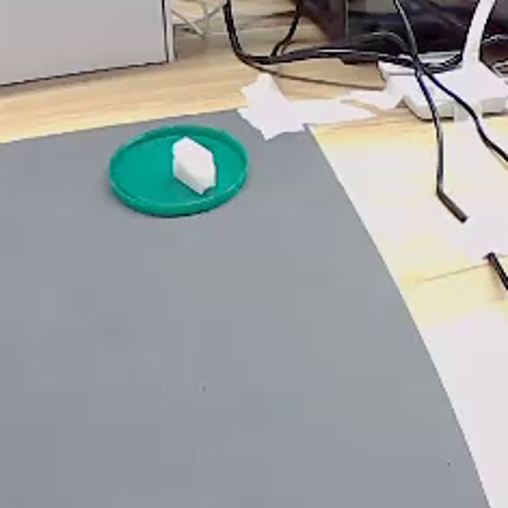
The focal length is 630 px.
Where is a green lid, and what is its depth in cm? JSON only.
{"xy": [141, 167], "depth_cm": 38.8}
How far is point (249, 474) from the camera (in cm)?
21.9
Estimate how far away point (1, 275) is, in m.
0.325
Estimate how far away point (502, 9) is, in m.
0.476
